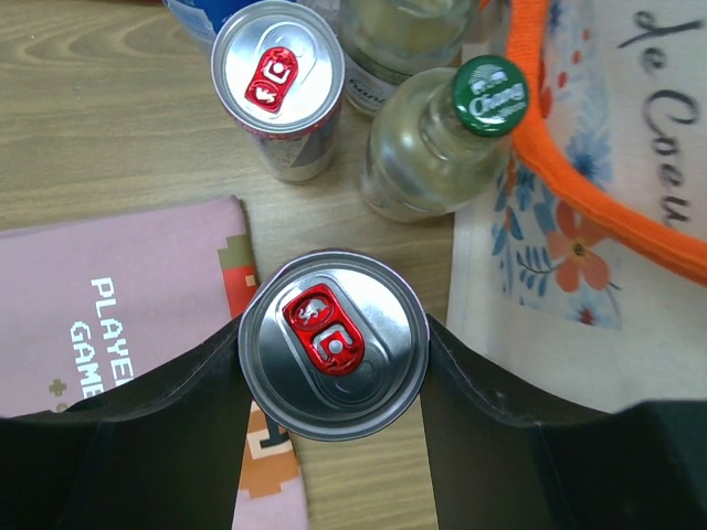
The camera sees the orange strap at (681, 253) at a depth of 12.0 centimetres.
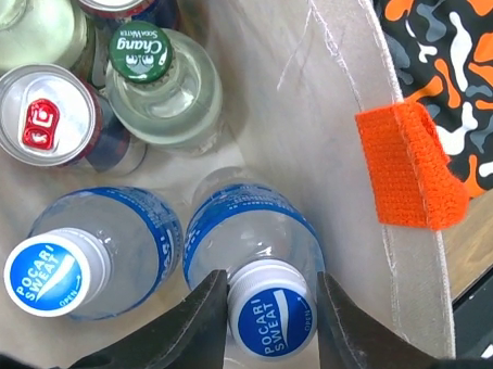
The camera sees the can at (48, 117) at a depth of 21.4 centimetres.
